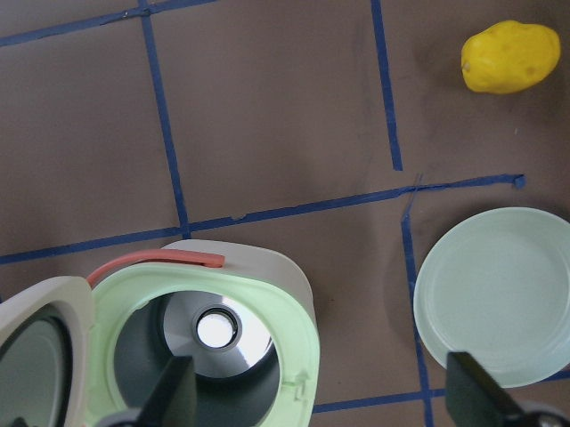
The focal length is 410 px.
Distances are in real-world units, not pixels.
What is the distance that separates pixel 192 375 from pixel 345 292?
1.124 feet

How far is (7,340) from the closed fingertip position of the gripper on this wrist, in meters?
0.17

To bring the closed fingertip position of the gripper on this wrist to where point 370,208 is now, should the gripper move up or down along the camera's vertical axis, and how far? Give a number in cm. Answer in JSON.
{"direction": "up", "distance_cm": 6.2}

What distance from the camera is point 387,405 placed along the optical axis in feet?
1.59

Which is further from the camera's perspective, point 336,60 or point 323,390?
point 323,390

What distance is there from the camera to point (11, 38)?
0.45 metres

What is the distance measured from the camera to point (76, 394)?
0.972 ft

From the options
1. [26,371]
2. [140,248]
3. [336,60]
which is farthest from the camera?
[140,248]

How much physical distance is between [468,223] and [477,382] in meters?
0.34

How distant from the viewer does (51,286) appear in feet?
0.84

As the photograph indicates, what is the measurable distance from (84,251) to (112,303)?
0.20m

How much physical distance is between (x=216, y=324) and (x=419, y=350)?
0.23 meters

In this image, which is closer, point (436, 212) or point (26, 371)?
point (26, 371)

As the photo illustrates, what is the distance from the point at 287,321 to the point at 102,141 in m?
0.30

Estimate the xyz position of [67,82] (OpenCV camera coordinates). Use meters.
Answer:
(-0.245, -0.141, 0.450)

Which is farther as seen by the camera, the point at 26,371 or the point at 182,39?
the point at 182,39

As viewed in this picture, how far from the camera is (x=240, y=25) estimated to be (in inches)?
17.23

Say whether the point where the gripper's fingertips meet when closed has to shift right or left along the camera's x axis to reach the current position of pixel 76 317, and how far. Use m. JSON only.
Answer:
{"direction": "left", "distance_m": 0.158}

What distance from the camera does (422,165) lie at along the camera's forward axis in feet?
1.47

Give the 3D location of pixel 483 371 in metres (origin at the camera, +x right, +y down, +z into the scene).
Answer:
(0.061, 0.051, 0.129)

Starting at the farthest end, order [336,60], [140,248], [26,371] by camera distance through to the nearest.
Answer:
[140,248]
[336,60]
[26,371]

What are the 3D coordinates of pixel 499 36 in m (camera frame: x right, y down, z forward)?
(0.193, -0.161, 0.379)

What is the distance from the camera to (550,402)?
1.560ft

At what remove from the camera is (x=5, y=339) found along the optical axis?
0.698 ft

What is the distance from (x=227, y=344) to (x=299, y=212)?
160 millimetres

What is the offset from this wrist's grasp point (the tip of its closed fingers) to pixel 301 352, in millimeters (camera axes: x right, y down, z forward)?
(-3, 43, 138)

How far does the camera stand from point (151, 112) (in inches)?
17.79
